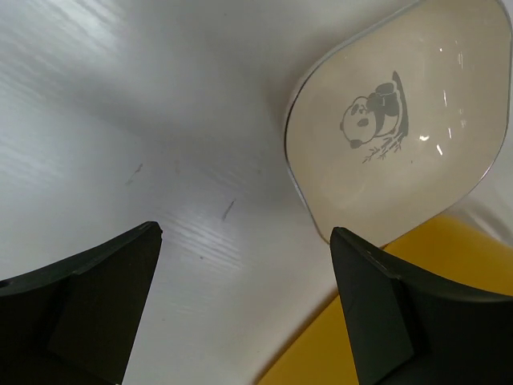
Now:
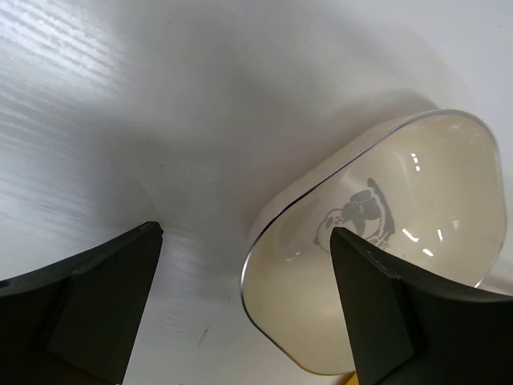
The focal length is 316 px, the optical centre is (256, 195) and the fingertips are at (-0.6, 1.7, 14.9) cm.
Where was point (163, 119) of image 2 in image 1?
out of view
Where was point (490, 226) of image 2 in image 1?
[493, 124]
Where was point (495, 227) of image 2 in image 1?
[497, 125]
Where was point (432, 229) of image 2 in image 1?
[443, 128]
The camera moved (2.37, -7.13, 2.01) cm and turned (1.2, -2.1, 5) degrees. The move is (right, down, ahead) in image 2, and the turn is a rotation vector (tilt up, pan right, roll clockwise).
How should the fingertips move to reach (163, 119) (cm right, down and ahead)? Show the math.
Same point in image 1: out of view, so can't triangulate
Depth ≈ 13.0 cm
Right of the camera = (x - centre x) × depth / focal length = (163 - 256) × 13.0 / 316 = -3.8 cm
Down from the camera = (y - centre y) × depth / focal length = (119 - 195) × 13.0 / 316 = -3.1 cm
From the fingertips = (right, down, depth) - fingertips = (-3.8, -3.1, 13.0) - (-0.6, 1.7, 14.9) = (-3.2, -4.8, -1.9) cm
Between the fingers? no
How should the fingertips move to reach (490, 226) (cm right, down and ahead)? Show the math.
Same point in image 1: (493, 124)
Lens distortion: small
With the camera's turn undone = (493, 124) rotated by (-1.2, 2.1, -5) degrees = (503, 108)
Shift in y = 108 - 226 = -118 px
Pixels from centre = 108 - 195 = -87 px
Depth = (focal length × move down - pixels from centre × move ahead) / shift = (316 × (-7.13) - (-87) × 2.01) / (-118) = (-2253.08 - (-174.87)) / (-118) = -2078.21 / (-118) = 17.6 cm
Right of the camera ≈ 13.2 cm
Down from the camera ≈ 1.8 cm
From the fingertips = (right, down, depth) - fingertips = (13.2, 1.8, 17.6) - (-0.6, 1.7, 14.9) = (13.8, 0.1, 2.7) cm
Between the fingers? no
